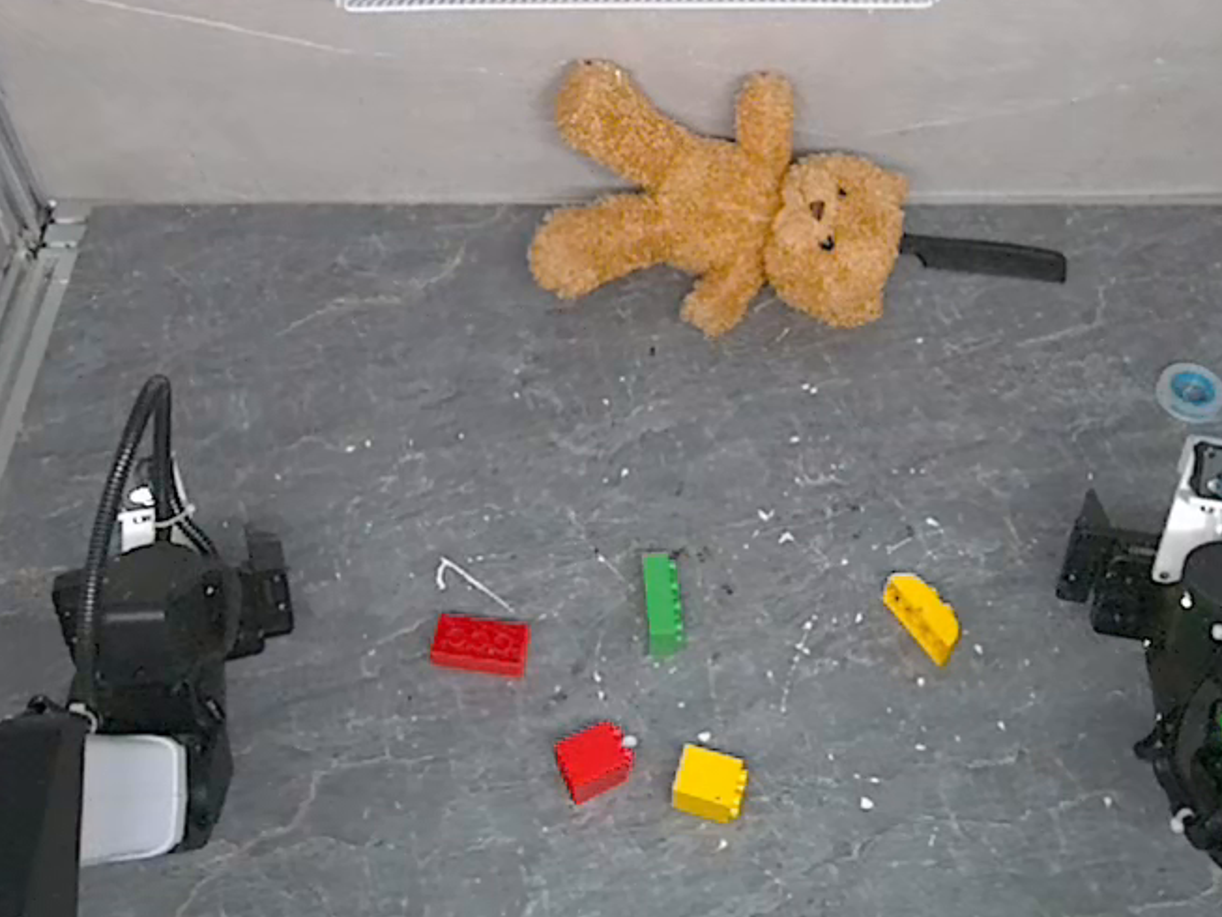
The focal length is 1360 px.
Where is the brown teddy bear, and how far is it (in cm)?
(743, 214), 113.4 cm
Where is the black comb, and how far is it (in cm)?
(996, 259), 119.6 cm
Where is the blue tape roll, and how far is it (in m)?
(1191, 393), 1.103 m
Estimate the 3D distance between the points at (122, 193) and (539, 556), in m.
0.55
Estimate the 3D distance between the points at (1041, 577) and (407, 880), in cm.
49.2
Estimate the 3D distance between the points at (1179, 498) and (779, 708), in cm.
29.9
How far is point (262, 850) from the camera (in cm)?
87.8
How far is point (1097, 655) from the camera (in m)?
0.96
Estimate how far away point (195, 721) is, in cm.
74.1
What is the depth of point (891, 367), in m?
1.12
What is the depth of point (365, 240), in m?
1.21
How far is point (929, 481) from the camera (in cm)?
105.5
